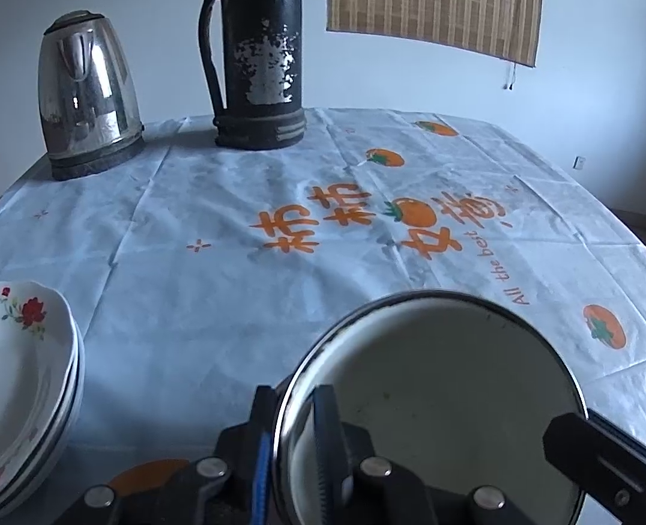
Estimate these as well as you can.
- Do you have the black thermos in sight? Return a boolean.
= True
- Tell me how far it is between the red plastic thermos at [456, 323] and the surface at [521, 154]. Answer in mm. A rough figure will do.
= Not in view
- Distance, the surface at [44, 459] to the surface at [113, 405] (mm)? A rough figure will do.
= 64
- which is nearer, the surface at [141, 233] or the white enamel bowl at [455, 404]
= white enamel bowl at [455, 404]
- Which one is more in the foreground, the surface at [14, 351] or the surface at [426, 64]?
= surface at [14, 351]
